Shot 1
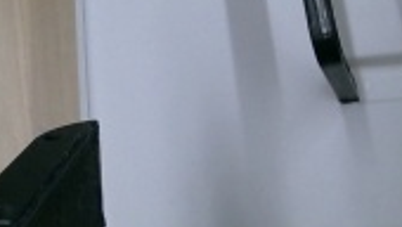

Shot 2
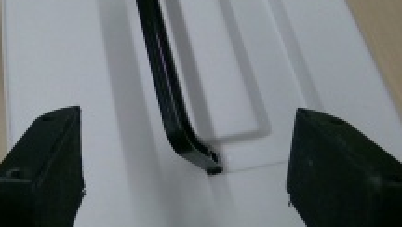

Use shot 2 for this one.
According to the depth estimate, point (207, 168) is 169 mm from the camera.
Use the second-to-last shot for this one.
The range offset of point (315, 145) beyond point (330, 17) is 28 mm.
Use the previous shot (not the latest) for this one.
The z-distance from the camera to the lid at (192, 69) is 172 mm.
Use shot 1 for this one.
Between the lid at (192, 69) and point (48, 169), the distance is 96 mm.
